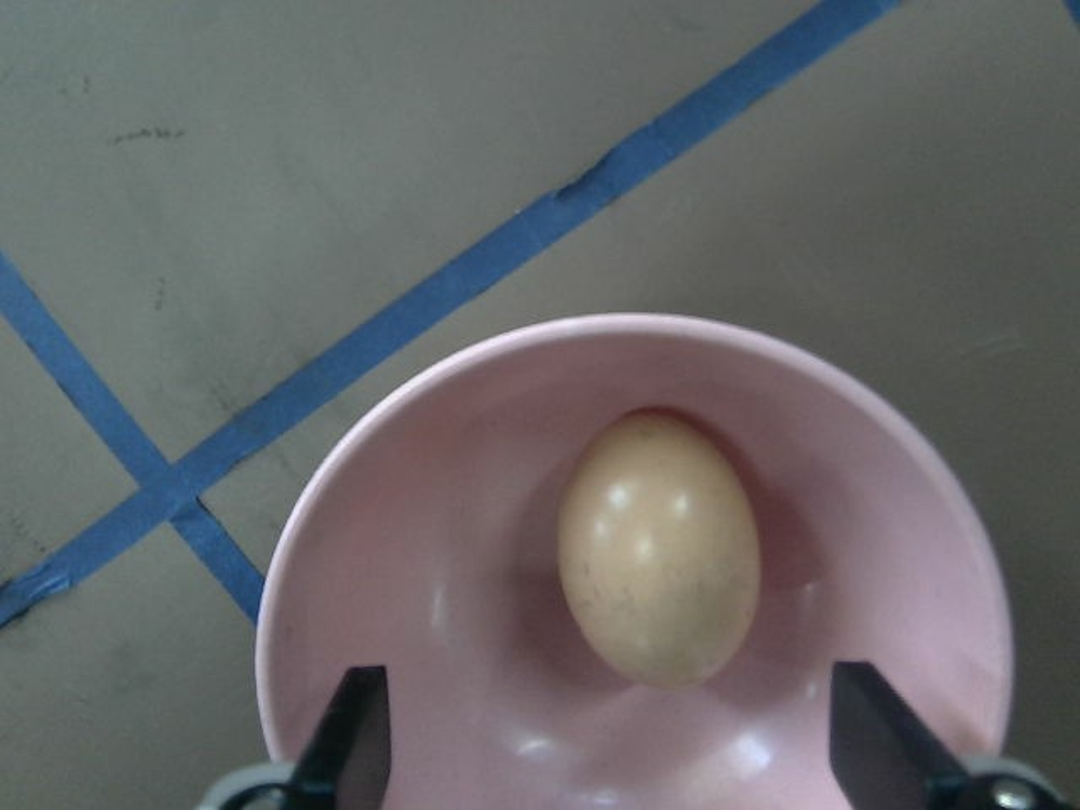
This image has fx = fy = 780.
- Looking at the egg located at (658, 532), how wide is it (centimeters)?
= 4.2
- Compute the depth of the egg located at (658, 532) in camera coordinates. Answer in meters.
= 0.156
